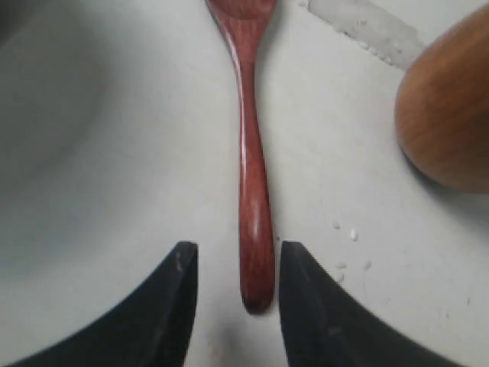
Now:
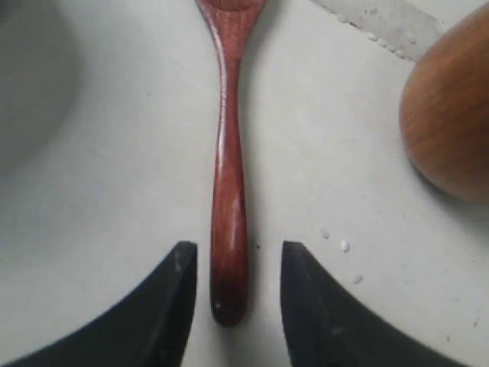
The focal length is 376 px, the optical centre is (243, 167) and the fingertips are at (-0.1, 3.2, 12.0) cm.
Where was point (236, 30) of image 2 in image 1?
[248, 37]
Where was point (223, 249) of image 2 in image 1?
[251, 241]
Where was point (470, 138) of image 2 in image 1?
[465, 131]
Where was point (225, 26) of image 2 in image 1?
[239, 33]
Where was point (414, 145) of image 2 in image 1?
[411, 141]
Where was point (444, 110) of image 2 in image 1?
[442, 106]
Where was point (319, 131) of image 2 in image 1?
[325, 131]
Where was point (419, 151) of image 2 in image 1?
[417, 146]
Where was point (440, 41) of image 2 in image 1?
[433, 46]
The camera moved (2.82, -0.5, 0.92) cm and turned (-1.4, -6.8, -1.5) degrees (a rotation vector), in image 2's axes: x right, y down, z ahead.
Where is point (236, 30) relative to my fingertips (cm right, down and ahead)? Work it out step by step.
Match in image 1: (248, 37)
Lens distortion: small
With the camera's turn undone = (248, 37) rotated by (1.4, 6.8, 1.5) degrees = (297, 26)
Shift in x = 297 − 236 = 61 px
Pixels from centre = 297 − 243 = 54 px
Depth = (focal length × move right − pixels from centre × move ahead) ÷ shift = (376 × 2.82 − 54 × 0.92) ÷ 61 = (1060.32 − 49.68) ÷ 61 = 1010.64 ÷ 61 = 16.6 cm
Right of the camera = (x − centre x) × depth ÷ focal length = (236 − 243) × 16.6 ÷ 376 = -0.3 cm
Down from the camera = (y − centre y) × depth ÷ focal length = (30 − 167) × 16.6 ÷ 376 = -6.0 cm
Offset = (right, down, depth) − fingertips = (-0.3, -6.0, 16.6) − (-0.1, 3.2, 12.0) = (-0.2, -9.2, 4.6) cm
Between the fingers? no
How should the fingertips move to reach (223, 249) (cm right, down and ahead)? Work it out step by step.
Match in image 1: (251, 241)
Lens distortion: small
With the camera's turn undone = (251, 241) rotated by (1.4, 6.8, 1.5) degrees = (294, 233)
Shift in x = 294 − 223 = 71 px
Pixels from centre = 294 − 243 = 51 px
Depth = (focal length × move right − pixels from centre × move ahead) ÷ shift = (376 × 2.82 − 51 × 0.92) ÷ 71 = (1060.32 − 46.92) ÷ 71 = 1013.4 ÷ 71 = 14.3 cm
Right of the camera = (x − centre x) × depth ÷ focal length = (223 − 243) × 14.3 ÷ 376 = -0.8 cm
Down from the camera = (y − centre y) × depth ÷ focal length = (249 − 167) × 14.3 ÷ 376 = 3.1 cm
Offset = (right, down, depth) − fingertips = (-0.8, 3.1, 14.3) − (-0.1, 3.2, 12.0) = (-0.7, -0.1, 2.3) cm
Between the fingers? no
